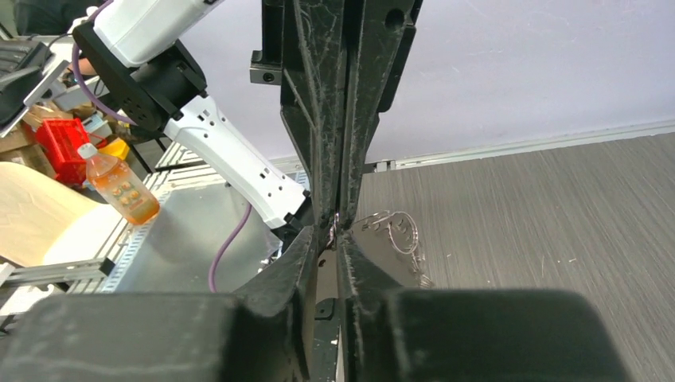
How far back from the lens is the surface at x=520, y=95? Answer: 662mm.
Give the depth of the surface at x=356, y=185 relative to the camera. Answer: 132mm.
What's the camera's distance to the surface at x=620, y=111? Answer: 665mm.
